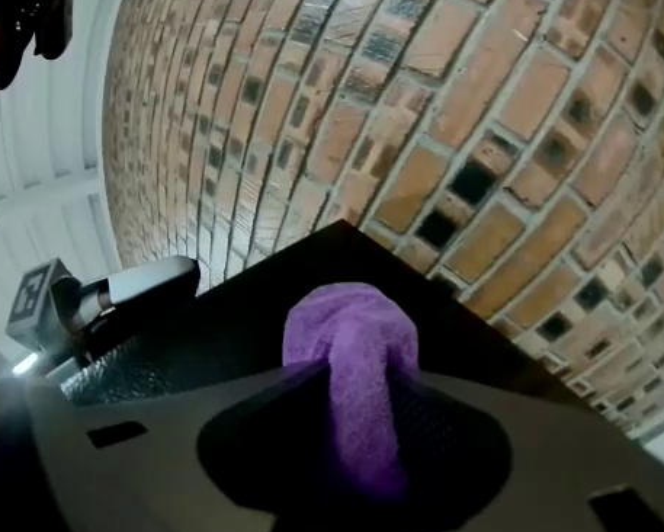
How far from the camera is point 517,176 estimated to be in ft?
0.615

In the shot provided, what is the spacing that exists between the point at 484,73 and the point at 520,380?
385 millimetres

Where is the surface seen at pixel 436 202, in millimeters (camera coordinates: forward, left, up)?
(249, -131, 79)

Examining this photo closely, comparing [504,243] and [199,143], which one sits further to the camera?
[199,143]

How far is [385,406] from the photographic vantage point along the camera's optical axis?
0.095 m

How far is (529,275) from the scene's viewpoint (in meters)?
0.224

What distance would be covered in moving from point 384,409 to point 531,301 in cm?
29.0

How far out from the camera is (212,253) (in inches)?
21.44

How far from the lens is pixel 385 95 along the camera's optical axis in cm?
21.8

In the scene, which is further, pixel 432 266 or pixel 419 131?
pixel 432 266

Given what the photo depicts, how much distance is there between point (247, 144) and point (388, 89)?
0.255 meters

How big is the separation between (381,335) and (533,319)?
0.999 feet

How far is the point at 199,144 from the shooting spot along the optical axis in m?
0.405

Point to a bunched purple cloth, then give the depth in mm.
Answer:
[349, 340], 103 mm

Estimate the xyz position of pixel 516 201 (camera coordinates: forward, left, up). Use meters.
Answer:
(0.200, -0.217, 0.075)

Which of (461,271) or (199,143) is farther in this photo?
(199,143)

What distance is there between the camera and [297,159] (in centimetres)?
31.4

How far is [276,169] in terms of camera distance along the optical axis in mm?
339
